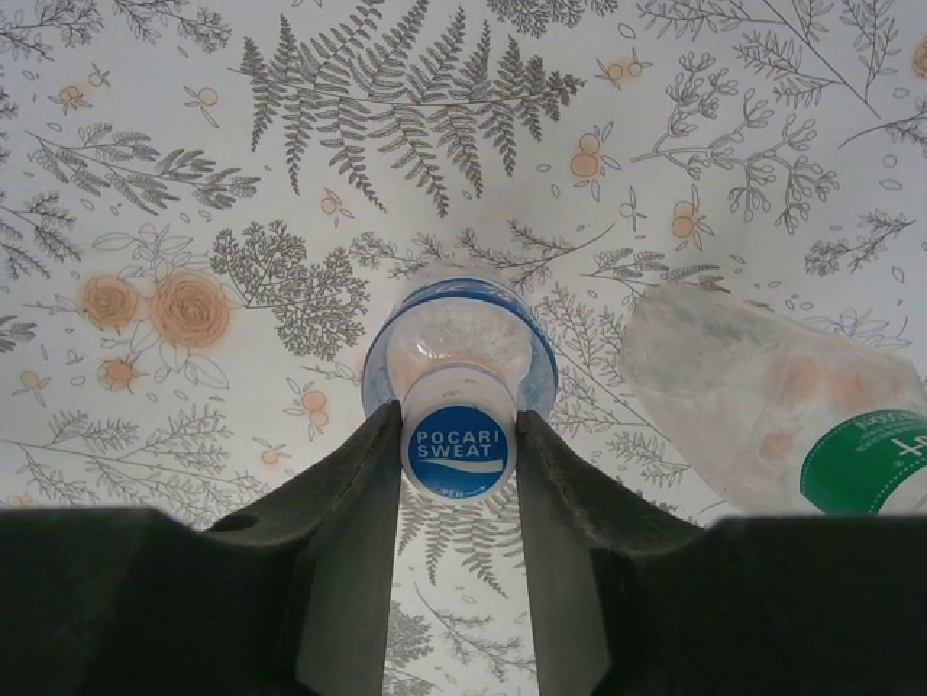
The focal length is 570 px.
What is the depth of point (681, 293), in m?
0.290
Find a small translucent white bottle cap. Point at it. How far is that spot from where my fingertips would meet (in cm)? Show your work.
Where the fingertips would meet: pixel (459, 419), depth ≈ 14.9 cm
Small translucent white bottle cap: pixel (458, 450), depth ≈ 13.7 cm
Forward = object depth - fingertip depth = 13.7 - 14.9 = -1.2 cm
Right of the fingertips ≈ 0.0 cm
Down from the fingertips ≈ 0.6 cm
Total distance = √(forward² + right² + down²) = √((-1.2)² + 0.0² + 0.6²) = 1.3 cm
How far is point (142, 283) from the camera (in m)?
0.288
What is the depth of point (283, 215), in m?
0.280
